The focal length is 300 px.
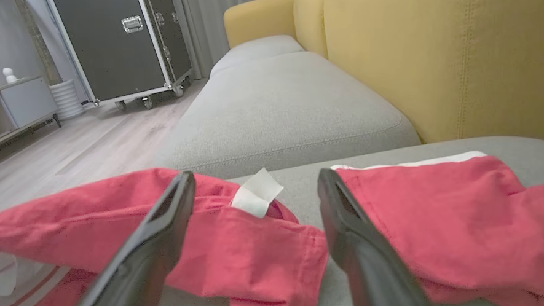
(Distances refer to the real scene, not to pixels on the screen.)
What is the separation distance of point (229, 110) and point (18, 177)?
1.717 meters

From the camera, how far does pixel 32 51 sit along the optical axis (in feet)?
9.432

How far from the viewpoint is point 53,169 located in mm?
1685

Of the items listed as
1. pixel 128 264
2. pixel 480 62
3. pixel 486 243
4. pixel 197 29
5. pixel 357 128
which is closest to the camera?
pixel 128 264

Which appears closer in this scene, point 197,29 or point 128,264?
point 128,264

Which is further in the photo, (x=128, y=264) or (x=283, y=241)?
(x=283, y=241)

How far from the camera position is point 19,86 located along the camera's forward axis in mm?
2249

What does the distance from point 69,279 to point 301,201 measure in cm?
22.5

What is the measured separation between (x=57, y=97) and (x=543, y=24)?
133.07 inches

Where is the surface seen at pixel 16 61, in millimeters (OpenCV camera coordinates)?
(-2402, -869, 2662)

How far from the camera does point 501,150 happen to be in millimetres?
390

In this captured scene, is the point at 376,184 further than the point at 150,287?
Yes

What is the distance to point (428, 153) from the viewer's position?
1.377 ft

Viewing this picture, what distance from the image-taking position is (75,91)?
296.0 centimetres

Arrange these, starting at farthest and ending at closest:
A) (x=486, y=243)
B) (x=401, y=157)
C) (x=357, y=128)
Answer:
(x=357, y=128)
(x=401, y=157)
(x=486, y=243)

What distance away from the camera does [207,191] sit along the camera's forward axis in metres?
0.229

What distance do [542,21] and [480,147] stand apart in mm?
219

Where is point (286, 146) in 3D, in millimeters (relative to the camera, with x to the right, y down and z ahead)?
(27, -12, 579)

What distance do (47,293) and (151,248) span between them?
0.735ft

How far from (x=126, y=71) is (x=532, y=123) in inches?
102.10

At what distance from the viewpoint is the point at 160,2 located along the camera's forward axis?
8.558ft

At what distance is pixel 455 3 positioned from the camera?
47.7 centimetres

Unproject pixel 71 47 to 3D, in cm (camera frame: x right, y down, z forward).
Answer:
(-161.7, -85.8, 233.1)
